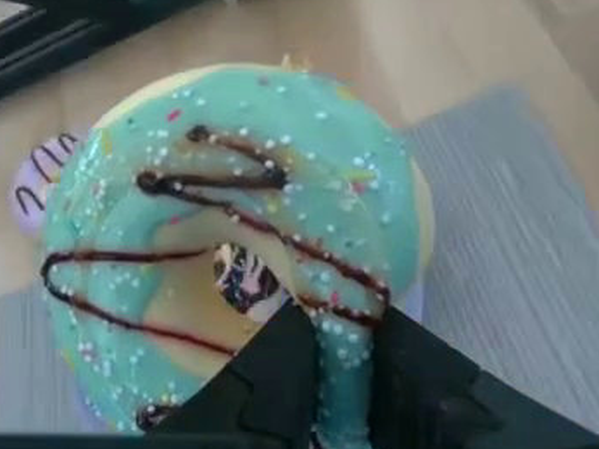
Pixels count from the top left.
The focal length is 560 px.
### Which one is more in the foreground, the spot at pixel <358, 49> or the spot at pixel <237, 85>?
the spot at pixel <237, 85>

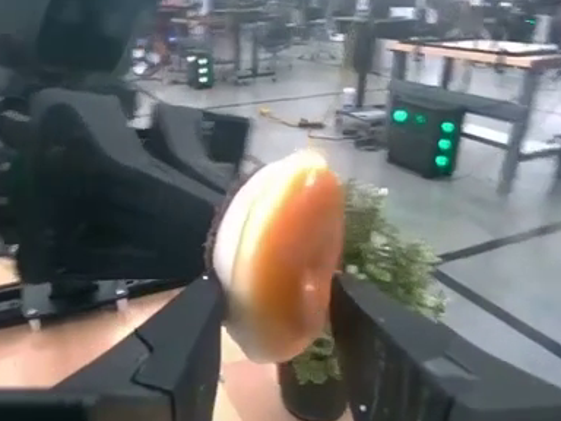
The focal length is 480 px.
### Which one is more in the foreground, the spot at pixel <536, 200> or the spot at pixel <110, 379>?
the spot at pixel <110, 379>

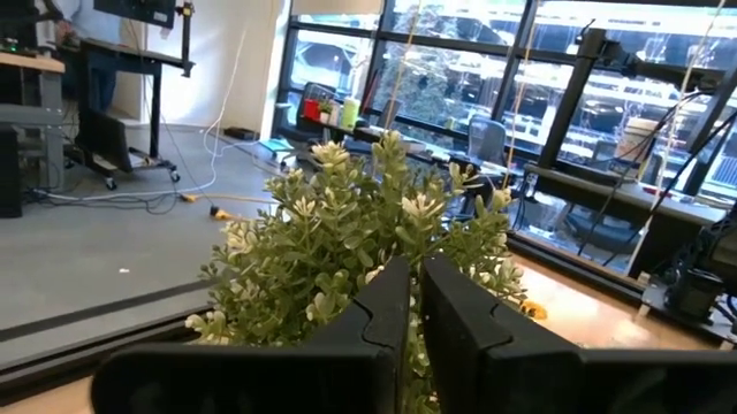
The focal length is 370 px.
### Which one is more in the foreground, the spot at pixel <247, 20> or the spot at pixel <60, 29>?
the spot at pixel <60, 29>

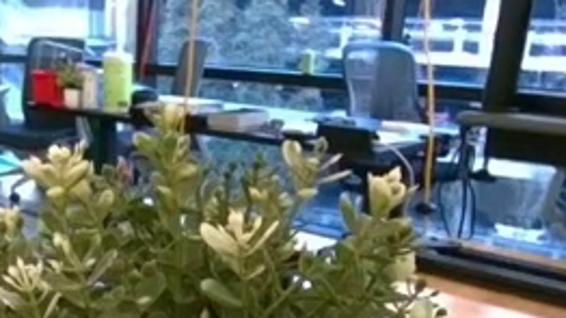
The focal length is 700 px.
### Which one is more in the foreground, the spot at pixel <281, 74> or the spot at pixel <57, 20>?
the spot at pixel <281, 74>

